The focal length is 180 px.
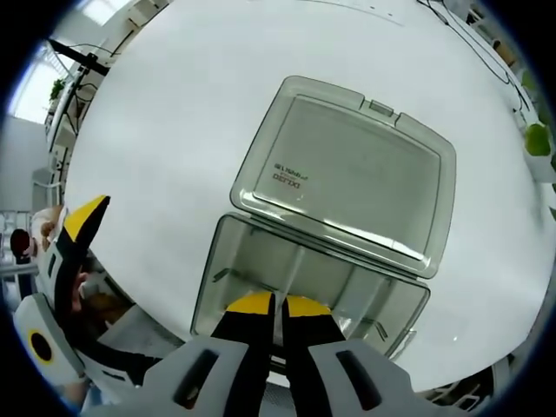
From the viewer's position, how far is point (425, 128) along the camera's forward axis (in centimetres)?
10.2

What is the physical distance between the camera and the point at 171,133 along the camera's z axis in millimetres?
173

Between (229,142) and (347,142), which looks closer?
(347,142)

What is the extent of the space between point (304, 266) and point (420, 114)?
0.644 ft

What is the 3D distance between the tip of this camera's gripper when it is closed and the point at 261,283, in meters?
0.034

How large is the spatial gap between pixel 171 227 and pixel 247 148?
11.3 cm

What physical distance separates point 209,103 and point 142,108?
0.139 metres

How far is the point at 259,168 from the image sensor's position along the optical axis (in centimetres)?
12.4

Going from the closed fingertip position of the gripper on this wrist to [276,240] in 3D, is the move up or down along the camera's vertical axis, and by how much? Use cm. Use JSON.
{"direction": "up", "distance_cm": 3.9}

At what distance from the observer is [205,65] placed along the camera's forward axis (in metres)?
0.168

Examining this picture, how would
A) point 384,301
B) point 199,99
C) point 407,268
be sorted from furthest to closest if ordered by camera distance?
point 199,99
point 384,301
point 407,268

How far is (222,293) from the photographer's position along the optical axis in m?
0.160

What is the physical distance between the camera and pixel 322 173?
121 mm

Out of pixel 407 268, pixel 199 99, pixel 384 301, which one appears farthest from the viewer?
pixel 199 99

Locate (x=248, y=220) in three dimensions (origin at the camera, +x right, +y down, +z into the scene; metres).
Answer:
(-0.019, 0.005, 0.111)

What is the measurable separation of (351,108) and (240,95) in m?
0.112

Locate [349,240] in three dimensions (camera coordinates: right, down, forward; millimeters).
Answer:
(47, 18, 114)

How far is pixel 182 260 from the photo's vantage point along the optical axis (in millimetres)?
169

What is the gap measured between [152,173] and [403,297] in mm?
283

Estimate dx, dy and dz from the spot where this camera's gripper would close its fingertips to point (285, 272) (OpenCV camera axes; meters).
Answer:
(0.002, -0.011, 0.025)

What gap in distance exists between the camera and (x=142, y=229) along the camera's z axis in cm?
18.0

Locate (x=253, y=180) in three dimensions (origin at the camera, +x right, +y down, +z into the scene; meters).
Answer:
(-0.017, -0.022, 0.123)

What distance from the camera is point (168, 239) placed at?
17.2 cm

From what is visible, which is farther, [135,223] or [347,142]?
[135,223]

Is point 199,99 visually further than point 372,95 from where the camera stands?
Yes

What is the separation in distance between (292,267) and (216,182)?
3.98 inches

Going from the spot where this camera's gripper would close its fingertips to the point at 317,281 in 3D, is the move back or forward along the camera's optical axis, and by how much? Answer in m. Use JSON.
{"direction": "forward", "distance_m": 0.020}
